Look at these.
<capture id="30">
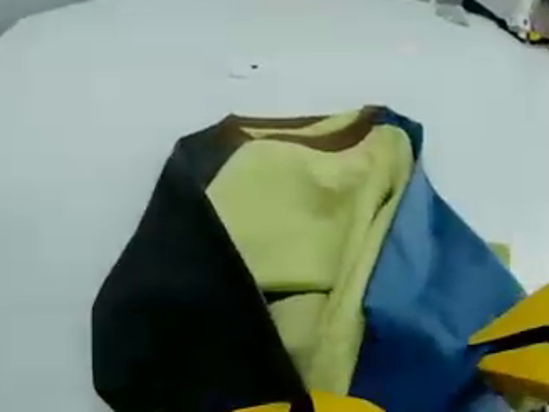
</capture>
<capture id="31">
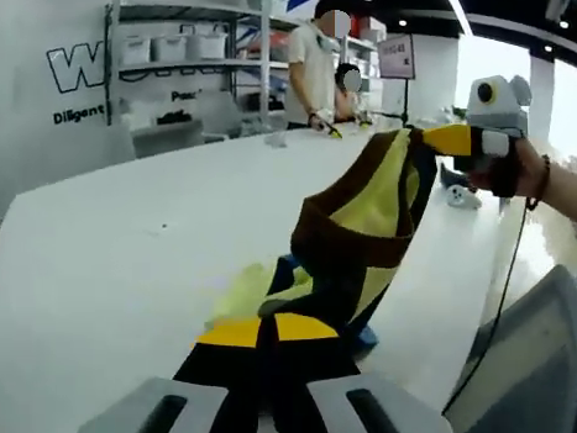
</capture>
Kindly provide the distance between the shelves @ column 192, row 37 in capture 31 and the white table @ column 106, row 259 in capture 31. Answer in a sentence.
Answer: The Euclidean distance from the shelves @ column 192, row 37 in capture 31 to the white table @ column 106, row 259 in capture 31 measures 2151 millimeters.
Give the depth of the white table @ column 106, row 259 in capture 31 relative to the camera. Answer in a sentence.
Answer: The distance from the camera to the white table @ column 106, row 259 in capture 31 is 402 millimeters.
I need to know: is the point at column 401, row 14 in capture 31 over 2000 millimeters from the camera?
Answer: Yes.
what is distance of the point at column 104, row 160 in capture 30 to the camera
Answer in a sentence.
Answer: The z-distance from the camera to the point at column 104, row 160 in capture 30 is 264 millimeters.
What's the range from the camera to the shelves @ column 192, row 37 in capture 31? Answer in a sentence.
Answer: Judging by eye, the shelves @ column 192, row 37 in capture 31 is 1747 millimeters from the camera.
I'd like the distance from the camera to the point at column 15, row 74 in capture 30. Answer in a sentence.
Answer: The point at column 15, row 74 in capture 30 has a depth from the camera of 396 millimeters.
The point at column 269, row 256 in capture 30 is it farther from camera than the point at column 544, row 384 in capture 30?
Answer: Yes.
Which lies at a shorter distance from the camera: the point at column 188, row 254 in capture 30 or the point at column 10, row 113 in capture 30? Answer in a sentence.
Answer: Comparing how far the point at column 188, row 254 in capture 30 and the point at column 10, row 113 in capture 30 are from the camera, the nearer is the point at column 188, row 254 in capture 30.
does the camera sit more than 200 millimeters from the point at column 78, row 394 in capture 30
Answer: No.
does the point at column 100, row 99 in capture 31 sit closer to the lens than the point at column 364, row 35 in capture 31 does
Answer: Yes.
